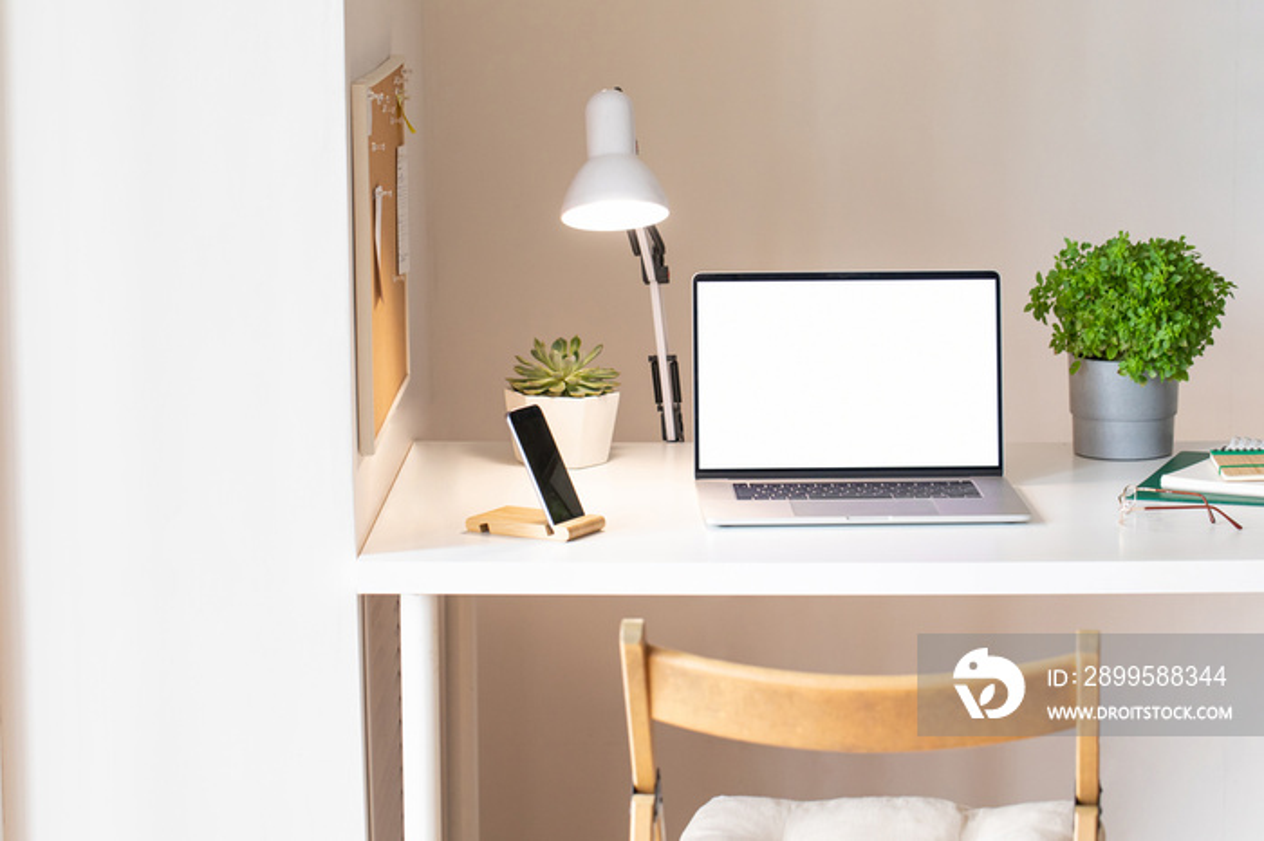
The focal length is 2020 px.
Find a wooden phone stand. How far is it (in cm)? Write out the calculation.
Pixel: (533, 524)
Edges: (466, 520), (604, 527)
Size in the image = √((604 − 466)² + (527 − 520)²) = 138 px
Actual size ≈ 14.5 cm
Distance = focal length × actual size / size in the image = 2020 × 14.5 / 138 = 212.2 cm
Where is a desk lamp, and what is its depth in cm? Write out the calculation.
Pixel: (627, 212)
Edges: (598, 92), (681, 439)
Size in the image = √((681 − 598)² + (439 − 92)²) = 357 px
Actual size ≈ 41.2 cm
Distance = focal length × actual size / size in the image = 2020 × 41.2 / 357 = 233.1 cm
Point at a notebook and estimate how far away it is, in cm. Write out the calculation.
Pixel: (849, 397)
Edges: (694, 387), (997, 412)
Size in the image = √((997 − 694)² + (412 − 387)²) = 304 px
Actual size ≈ 35.4 cm
Distance = focal length × actual size / size in the image = 2020 × 35.4 / 304 = 235.2 cm
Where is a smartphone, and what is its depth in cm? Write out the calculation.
Pixel: (544, 464)
Edges: (520, 408), (567, 518)
Size in the image = √((567 − 520)² + (518 − 408)²) = 120 px
Actual size ≈ 12.8 cm
Distance = focal length × actual size / size in the image = 2020 × 12.8 / 120 = 215.5 cm
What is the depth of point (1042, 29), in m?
2.911
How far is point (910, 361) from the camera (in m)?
2.359
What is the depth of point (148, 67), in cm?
197.3
